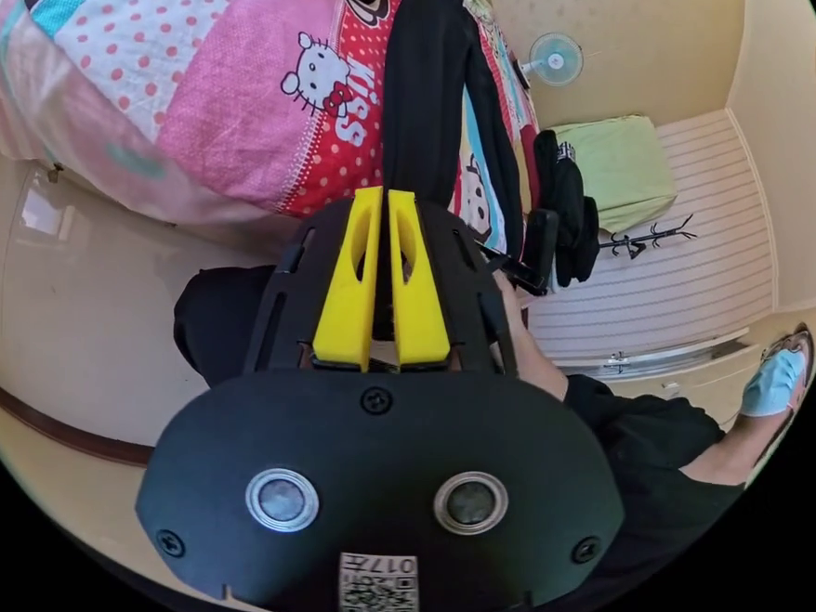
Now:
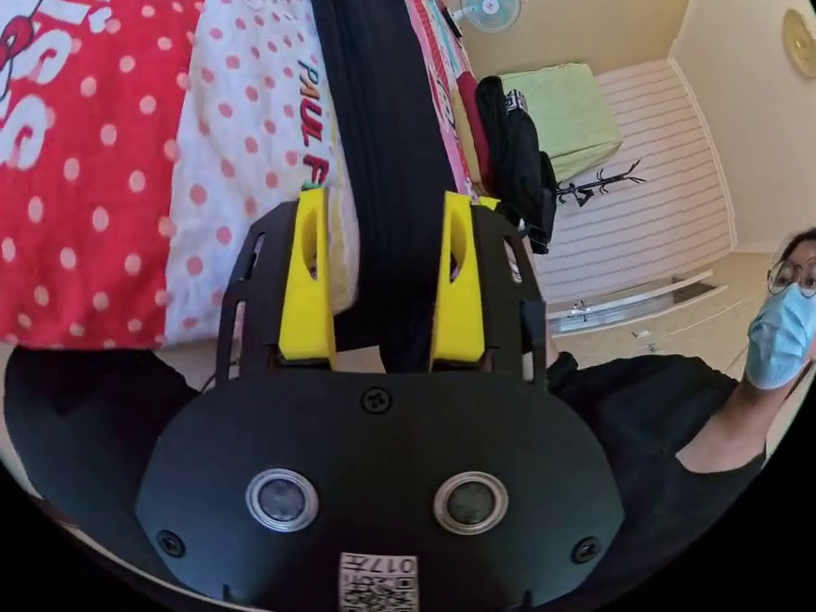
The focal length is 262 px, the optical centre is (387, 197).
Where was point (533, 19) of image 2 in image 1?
[595, 73]
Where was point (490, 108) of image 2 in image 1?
[544, 156]
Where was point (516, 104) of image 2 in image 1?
[565, 154]
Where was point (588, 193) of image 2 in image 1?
[641, 246]
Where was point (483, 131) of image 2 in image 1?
[537, 175]
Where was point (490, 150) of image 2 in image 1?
[540, 191]
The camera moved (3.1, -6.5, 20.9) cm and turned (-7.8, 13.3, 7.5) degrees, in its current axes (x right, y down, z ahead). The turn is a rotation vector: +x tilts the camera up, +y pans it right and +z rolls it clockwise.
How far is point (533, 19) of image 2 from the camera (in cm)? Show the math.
Match in image 1: (595, 73)
Lens distortion: too large to triangulate
Depth by eye ~ 157.2 cm
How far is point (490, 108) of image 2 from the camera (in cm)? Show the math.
Match in image 1: (544, 156)
Lens distortion: too large to triangulate
Depth by eye ~ 68.7 cm
